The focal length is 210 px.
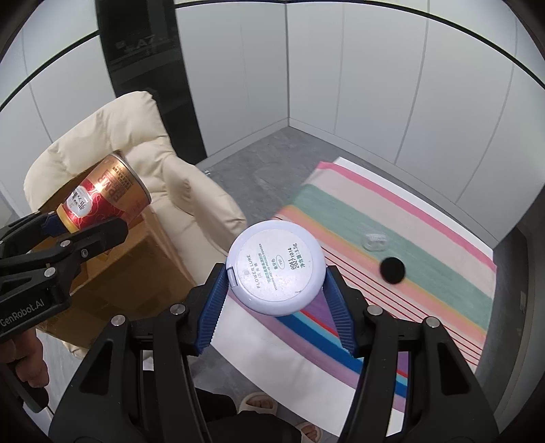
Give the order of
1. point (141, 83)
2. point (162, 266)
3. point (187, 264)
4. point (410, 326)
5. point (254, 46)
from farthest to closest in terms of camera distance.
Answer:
point (254, 46) > point (141, 83) > point (187, 264) > point (162, 266) > point (410, 326)

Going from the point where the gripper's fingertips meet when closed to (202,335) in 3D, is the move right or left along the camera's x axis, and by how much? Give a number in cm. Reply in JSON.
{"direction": "left", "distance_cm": 2.9}

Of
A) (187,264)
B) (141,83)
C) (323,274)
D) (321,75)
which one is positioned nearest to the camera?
(323,274)

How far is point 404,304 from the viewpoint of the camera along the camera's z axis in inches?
11.52

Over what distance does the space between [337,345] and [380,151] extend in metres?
1.21

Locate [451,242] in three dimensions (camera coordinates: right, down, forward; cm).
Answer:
(41.9, 6.4, 35.9)

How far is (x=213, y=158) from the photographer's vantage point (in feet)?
4.22

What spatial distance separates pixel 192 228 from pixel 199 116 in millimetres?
837

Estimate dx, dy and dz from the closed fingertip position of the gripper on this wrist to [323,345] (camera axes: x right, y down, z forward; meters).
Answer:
(0.076, 0.162, 0.140)

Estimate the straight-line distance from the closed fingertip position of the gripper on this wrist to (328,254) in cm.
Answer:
26.4

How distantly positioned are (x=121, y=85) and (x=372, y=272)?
1.13 m

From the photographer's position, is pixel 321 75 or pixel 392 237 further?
pixel 321 75

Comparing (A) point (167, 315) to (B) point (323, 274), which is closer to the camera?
(A) point (167, 315)

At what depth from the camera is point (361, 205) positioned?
1.446 ft

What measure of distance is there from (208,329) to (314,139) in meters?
1.55

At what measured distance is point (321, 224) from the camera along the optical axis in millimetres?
412

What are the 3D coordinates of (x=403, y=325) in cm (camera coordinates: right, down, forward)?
(5.5, 4.7, 6.7)

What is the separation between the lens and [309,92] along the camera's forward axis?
4.159ft

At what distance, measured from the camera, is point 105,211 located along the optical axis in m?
0.11

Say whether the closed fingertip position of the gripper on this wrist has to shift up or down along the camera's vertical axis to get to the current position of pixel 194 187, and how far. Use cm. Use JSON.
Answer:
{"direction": "up", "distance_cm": 9.3}

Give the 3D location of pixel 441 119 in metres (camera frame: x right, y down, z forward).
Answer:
(0.856, -0.484, 0.721)

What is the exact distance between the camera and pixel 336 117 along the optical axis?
124.8 cm

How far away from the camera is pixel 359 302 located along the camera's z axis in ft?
0.27

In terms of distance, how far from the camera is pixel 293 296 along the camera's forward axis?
10.5cm

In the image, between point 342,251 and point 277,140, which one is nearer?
point 342,251

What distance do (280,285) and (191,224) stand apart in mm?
431

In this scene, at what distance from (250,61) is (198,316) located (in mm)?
1362
